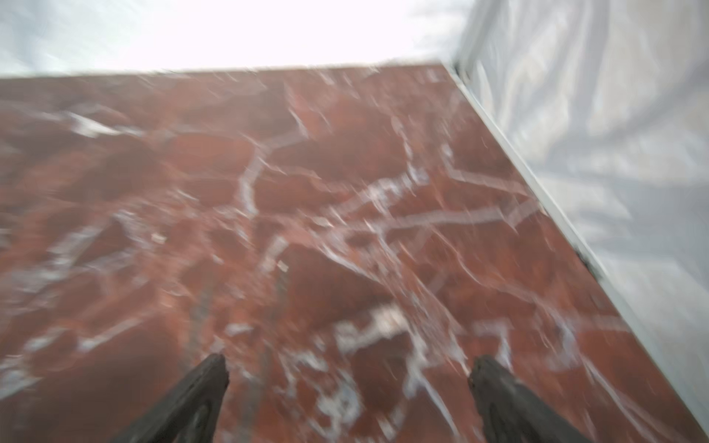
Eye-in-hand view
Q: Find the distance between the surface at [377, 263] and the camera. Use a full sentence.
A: The estimated depth of the surface at [377, 263] from the camera is 199 millimetres.
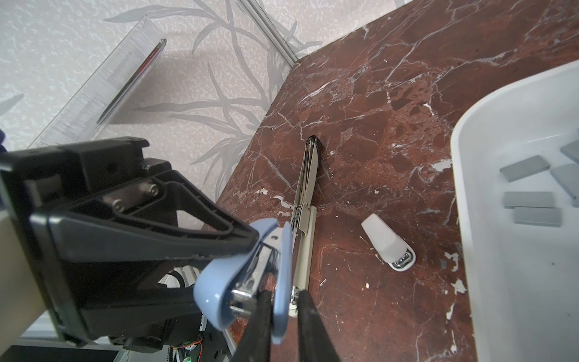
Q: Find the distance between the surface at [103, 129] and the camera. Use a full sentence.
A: The estimated depth of the surface at [103, 129] from the camera is 522 millimetres.
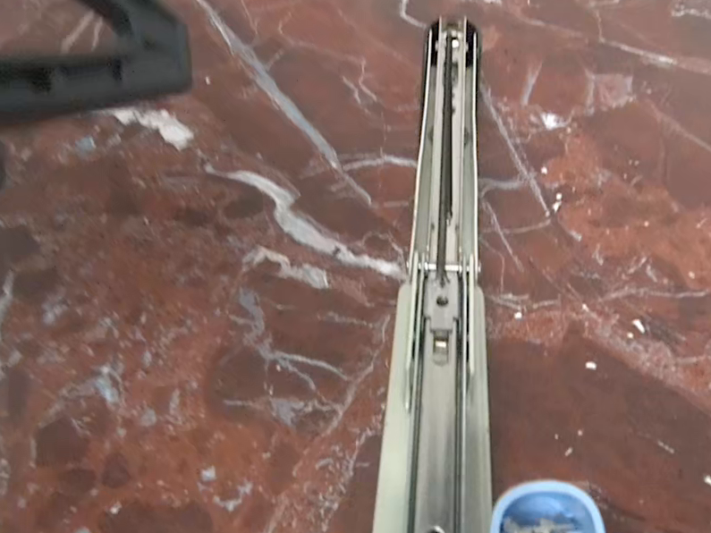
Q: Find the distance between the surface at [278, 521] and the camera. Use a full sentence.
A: The estimated depth of the surface at [278, 521] from the camera is 188 millimetres.
